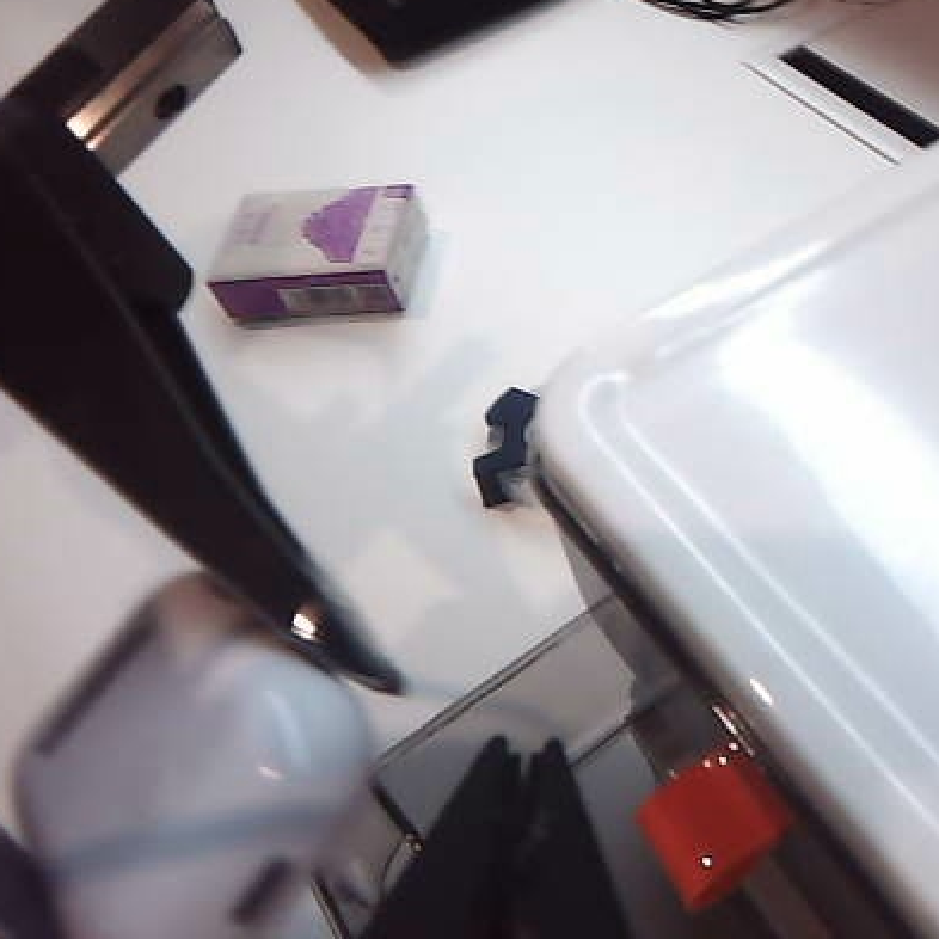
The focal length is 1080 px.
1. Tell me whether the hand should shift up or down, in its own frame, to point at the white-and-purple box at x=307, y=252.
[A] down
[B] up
A
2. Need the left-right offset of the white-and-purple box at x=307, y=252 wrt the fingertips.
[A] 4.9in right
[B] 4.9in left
B
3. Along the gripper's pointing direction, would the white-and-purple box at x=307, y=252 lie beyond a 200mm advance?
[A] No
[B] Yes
B
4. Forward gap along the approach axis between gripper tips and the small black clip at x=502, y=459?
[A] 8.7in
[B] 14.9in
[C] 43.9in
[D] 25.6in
A
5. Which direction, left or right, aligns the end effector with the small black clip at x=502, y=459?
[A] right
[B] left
B
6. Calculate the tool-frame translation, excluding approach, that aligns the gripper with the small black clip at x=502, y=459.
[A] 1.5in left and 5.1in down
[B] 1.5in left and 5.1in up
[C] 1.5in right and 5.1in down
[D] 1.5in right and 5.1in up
A
